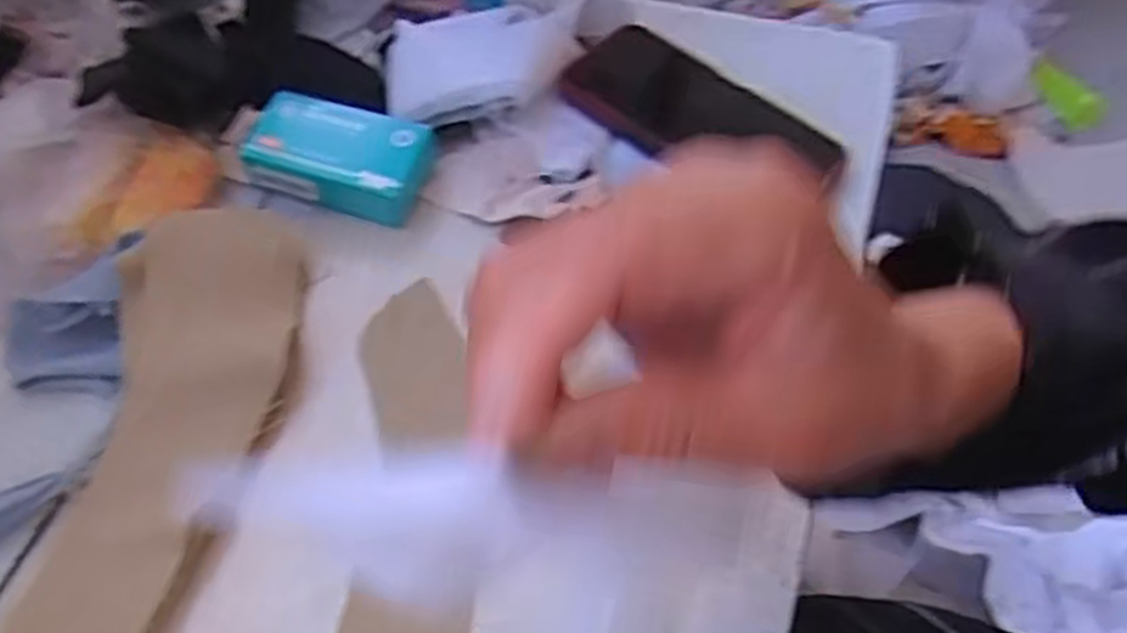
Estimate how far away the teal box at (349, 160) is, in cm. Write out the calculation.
Opposite edges: (247, 131), (428, 180)
Real size: about 11.1 cm
Size in pixels = sqrt((428 - 247)^2 + (180 - 131)^2) = 188 px
Focal length: about 940 px
Distance from the camera = focal length * real size / size in pixels = 940 * 11.1 / 188 = 55.5 cm
